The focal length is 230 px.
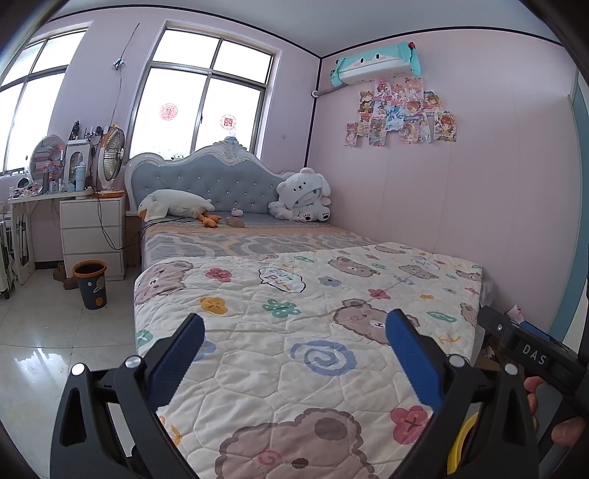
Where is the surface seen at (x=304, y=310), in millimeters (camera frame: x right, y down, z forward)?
(25, 149, 555)

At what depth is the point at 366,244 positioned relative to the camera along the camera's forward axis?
172.1 cm

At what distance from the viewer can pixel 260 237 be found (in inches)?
54.35

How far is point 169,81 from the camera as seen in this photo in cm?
159.8

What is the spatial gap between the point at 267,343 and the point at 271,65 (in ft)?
10.16

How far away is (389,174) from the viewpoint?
1.87 metres

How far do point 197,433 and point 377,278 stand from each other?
84.6cm

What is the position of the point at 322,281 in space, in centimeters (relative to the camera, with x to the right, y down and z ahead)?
(9.4, 10.4, 75.9)

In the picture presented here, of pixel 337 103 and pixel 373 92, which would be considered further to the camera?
pixel 337 103

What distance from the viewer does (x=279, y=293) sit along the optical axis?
0.63m

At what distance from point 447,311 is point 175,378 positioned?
791 mm

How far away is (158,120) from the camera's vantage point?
1700 millimetres

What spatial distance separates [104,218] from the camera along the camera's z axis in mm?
1266

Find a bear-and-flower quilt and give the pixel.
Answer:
[313,294]

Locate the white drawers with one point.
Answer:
(92,235)

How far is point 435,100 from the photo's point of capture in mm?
1361

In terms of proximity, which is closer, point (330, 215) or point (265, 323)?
point (265, 323)

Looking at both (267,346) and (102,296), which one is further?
(102,296)

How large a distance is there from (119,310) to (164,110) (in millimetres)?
1917
